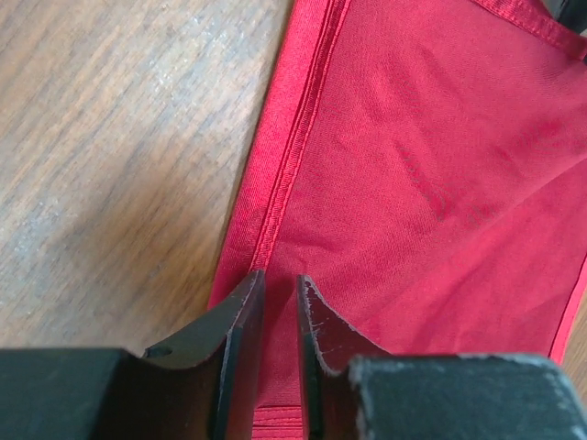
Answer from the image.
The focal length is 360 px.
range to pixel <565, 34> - 183 mm
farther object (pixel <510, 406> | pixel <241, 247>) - pixel <241, 247>
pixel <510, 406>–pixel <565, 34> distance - 224 mm
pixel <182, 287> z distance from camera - 143 mm
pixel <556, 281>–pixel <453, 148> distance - 124 mm
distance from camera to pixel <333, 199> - 157 mm
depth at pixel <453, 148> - 176 mm
